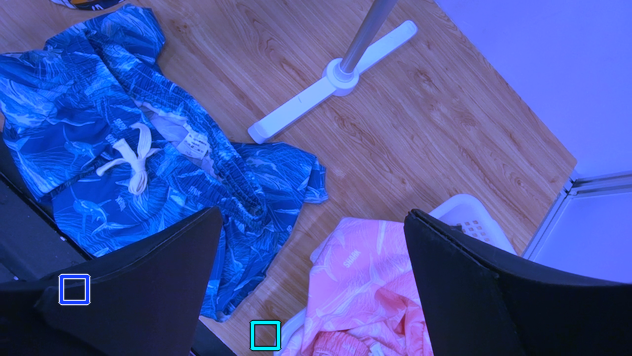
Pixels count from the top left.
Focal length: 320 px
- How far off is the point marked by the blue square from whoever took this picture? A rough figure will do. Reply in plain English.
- Along the camera's viewing axis, the point marked by the blue square is 6 cm out.
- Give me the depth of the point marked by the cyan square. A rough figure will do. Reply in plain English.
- The depth of the point marked by the cyan square is 44 cm.
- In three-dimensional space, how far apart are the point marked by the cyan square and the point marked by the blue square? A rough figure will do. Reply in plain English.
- The point marked by the cyan square and the point marked by the blue square sit about 44 cm from each other.
